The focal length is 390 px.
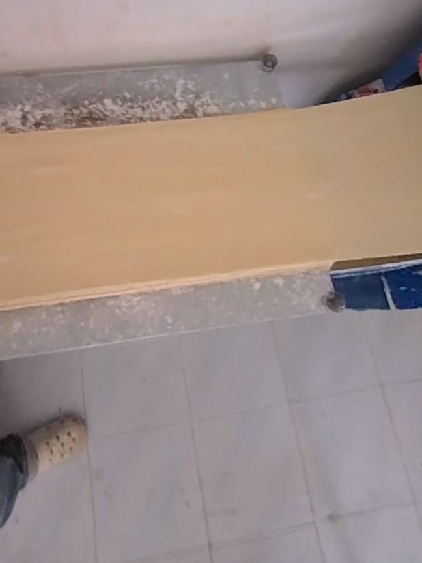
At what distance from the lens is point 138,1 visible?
1.311ft

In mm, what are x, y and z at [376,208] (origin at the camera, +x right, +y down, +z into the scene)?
(213, -107, 550)

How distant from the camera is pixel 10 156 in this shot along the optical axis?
1.485 ft

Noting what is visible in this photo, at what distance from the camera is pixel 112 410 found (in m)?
1.306

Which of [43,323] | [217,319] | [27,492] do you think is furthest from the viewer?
[27,492]

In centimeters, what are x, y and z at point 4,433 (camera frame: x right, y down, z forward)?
(-57.2, 39.1, 113.2)

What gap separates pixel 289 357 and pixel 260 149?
890 mm

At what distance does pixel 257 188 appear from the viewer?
1.782 feet

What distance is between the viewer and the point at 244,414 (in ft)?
4.387

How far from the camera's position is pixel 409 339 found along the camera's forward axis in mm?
1369

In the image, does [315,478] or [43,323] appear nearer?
[43,323]

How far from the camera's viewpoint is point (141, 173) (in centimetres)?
51.1

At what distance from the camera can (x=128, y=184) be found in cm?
50.5

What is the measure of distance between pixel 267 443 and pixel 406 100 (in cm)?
106.8

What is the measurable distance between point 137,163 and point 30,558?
122.8 centimetres

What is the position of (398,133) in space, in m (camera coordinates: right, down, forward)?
(0.254, -0.210, 0.547)

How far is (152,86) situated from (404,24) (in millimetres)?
405

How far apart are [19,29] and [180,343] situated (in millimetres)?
1045

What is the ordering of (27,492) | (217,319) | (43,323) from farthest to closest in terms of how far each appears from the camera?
(27,492), (217,319), (43,323)

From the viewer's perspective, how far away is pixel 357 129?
0.549 metres

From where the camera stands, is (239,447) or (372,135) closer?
(372,135)

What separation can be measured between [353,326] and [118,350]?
2.377ft
